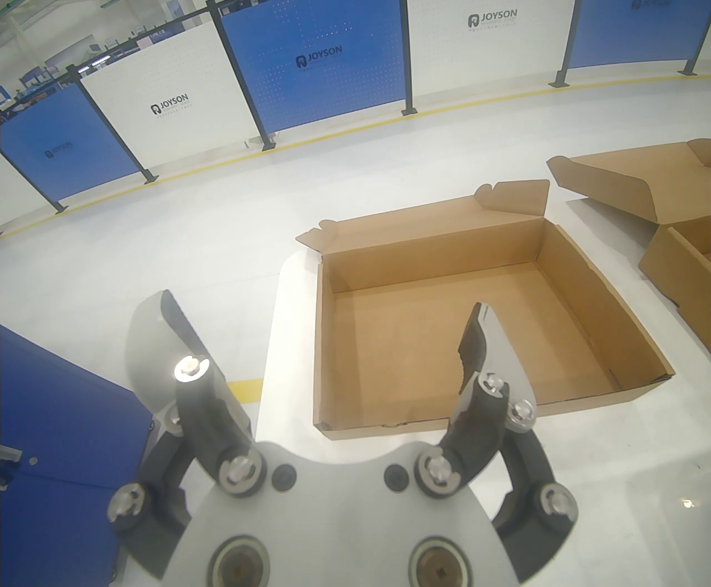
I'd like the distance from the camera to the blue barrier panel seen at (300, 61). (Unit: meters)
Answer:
~2.307 m
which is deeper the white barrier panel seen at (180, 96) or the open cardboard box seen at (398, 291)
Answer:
The white barrier panel
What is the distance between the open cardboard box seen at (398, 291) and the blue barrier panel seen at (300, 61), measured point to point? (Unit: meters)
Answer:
~2.871 m
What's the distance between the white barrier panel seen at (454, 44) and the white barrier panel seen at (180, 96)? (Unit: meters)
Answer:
~2.612 m
